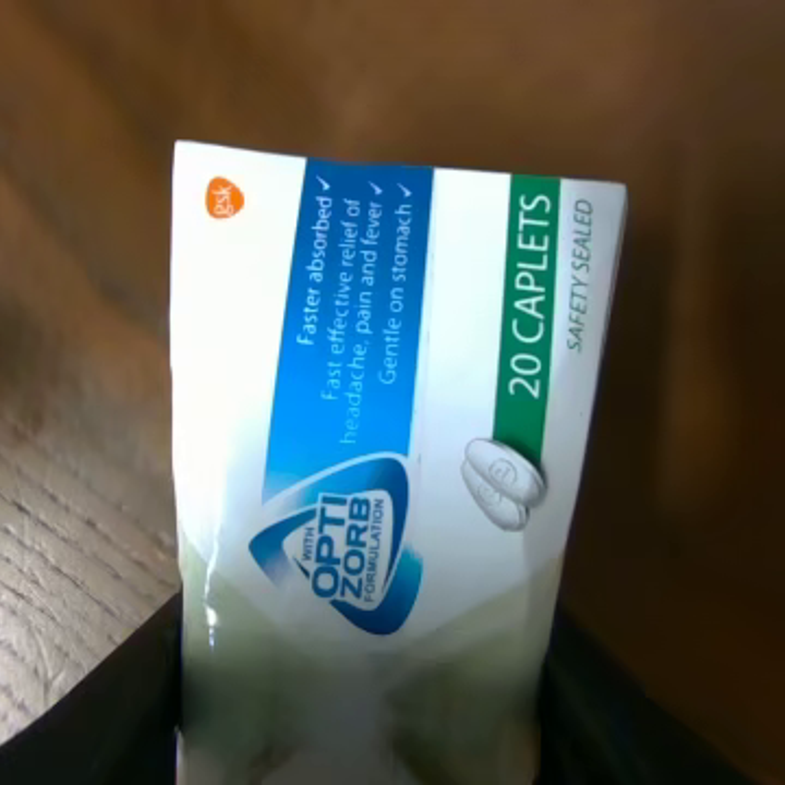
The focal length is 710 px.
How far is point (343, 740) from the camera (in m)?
0.074
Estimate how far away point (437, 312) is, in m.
0.073
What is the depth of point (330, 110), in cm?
13.4
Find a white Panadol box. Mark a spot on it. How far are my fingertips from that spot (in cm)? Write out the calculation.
Where the fingertips would meet: pixel (358, 649), depth: about 9.5 cm
White Panadol box: pixel (393, 291), depth: about 7.3 cm
Ahead = object depth - fingertip depth = 7.3 - 9.5 = -2.2 cm
Right of the fingertips: about 0.4 cm
Down from the fingertips: about -4.5 cm
Distance = sqrt(ahead^2 + right^2 + down^2) = sqrt((-2.2)^2 + 0.4^2 + (-4.5)^2) = 5.0 cm
